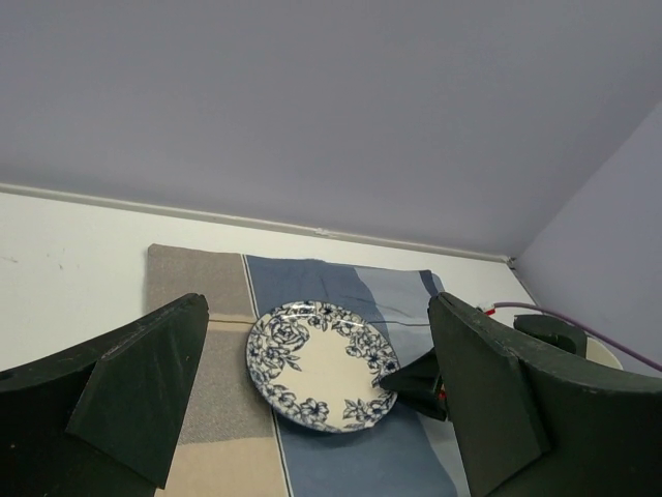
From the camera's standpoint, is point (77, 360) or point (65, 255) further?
point (65, 255)

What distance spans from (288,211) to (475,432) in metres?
0.689

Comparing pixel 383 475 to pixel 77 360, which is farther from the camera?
pixel 383 475

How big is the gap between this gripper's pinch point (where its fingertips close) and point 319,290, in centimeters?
51.6

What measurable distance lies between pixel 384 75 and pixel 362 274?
337mm

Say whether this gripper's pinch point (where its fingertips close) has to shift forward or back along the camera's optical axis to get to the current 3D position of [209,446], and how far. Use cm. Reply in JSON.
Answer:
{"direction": "forward", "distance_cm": 28.0}

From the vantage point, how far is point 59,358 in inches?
3.41

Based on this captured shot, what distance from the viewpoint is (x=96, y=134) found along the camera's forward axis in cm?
59.2

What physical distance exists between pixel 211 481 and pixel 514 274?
82.2 centimetres

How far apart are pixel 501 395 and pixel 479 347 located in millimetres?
14

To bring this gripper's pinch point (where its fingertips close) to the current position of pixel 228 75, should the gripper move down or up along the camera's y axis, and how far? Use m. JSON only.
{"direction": "up", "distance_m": 0.273}

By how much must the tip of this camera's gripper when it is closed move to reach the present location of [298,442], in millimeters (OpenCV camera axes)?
(-36, 202, 319)

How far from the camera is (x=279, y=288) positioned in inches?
25.01

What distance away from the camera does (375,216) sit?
83.2 centimetres

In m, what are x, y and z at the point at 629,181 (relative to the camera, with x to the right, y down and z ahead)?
(0.603, -0.148, 0.817)

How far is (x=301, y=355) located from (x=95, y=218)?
374 millimetres

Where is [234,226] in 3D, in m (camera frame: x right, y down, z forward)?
(-0.178, -0.050, 0.725)

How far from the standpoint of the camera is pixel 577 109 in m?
0.759

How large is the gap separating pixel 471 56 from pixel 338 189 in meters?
0.311

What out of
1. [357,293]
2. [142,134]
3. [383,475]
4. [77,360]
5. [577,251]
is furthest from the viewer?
[577,251]

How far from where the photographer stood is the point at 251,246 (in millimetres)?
693

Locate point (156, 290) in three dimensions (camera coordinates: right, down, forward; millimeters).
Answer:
(-242, 49, 550)

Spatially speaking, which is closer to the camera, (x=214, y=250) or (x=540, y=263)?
(x=214, y=250)

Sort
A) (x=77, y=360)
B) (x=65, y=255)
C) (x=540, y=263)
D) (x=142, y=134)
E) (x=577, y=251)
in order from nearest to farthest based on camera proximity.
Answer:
1. (x=77, y=360)
2. (x=65, y=255)
3. (x=142, y=134)
4. (x=577, y=251)
5. (x=540, y=263)

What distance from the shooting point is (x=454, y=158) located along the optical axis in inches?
30.53

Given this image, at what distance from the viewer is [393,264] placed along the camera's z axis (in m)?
0.814

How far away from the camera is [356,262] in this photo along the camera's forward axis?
77.3cm
